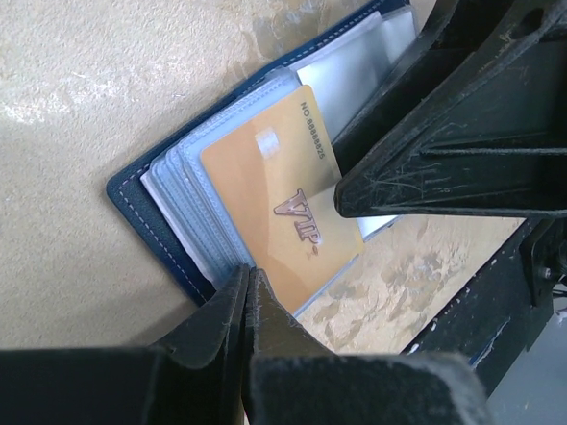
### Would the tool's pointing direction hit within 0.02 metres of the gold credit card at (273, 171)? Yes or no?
no

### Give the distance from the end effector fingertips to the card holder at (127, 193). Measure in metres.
0.055 metres

